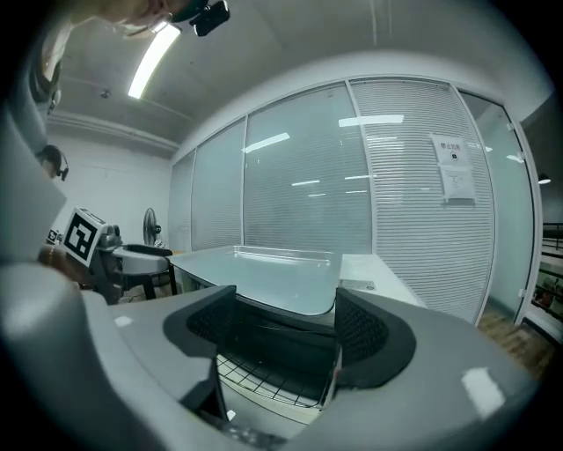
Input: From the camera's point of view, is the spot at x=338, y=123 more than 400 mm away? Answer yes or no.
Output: Yes
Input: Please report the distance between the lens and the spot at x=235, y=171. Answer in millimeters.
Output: 1298 mm
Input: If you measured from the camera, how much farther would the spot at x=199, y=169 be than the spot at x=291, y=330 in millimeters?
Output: 1342 mm
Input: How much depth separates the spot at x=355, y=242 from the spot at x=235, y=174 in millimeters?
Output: 505 mm
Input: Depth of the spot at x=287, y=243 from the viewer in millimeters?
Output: 1020 mm
